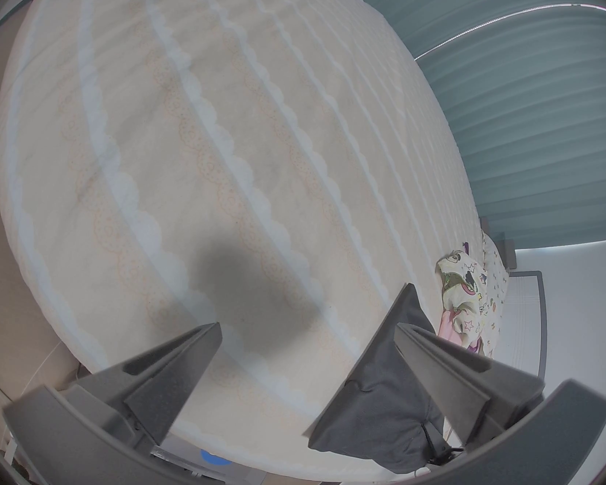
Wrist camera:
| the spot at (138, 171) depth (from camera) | 0.090 m |
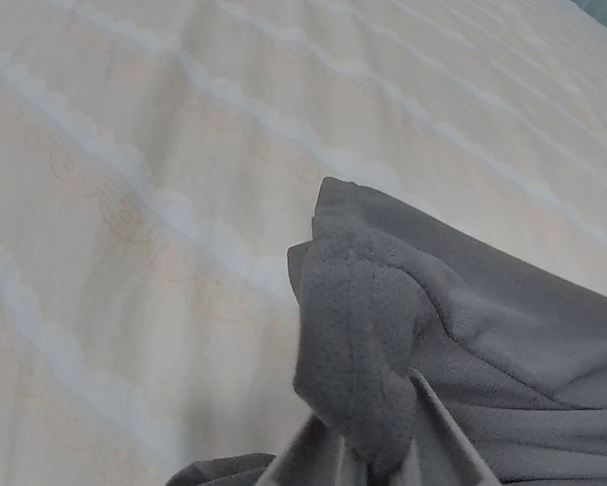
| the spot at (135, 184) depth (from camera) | 0.146 m |
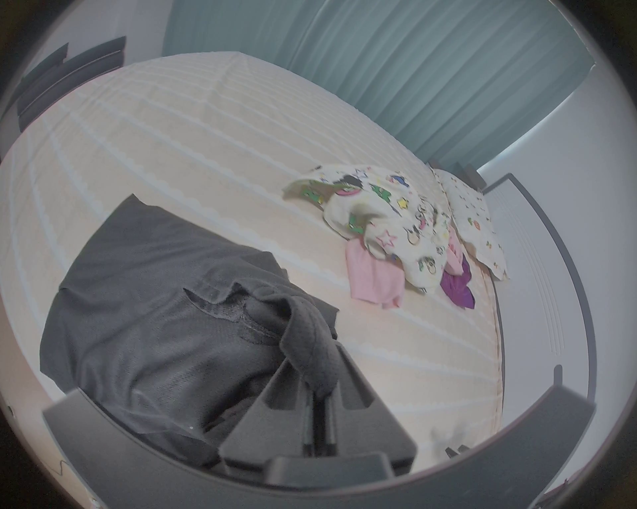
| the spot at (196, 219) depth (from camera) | 0.179 m |
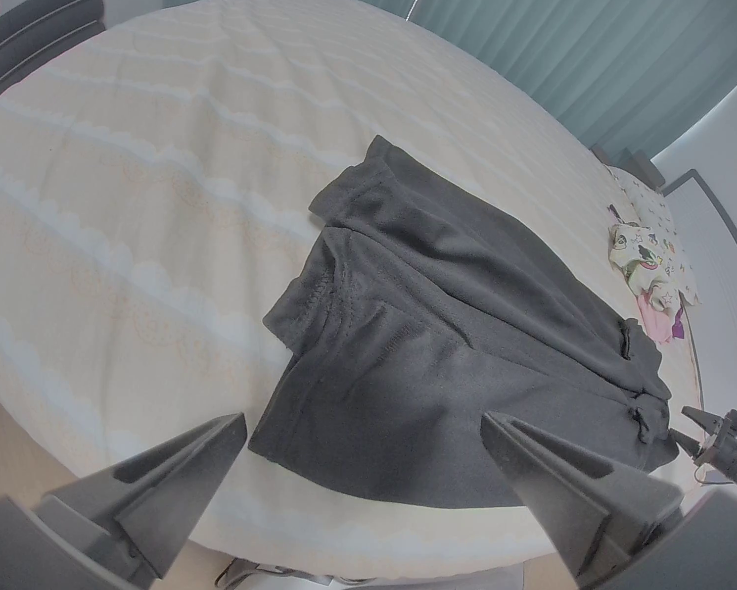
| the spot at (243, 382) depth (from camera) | 0.108 m |
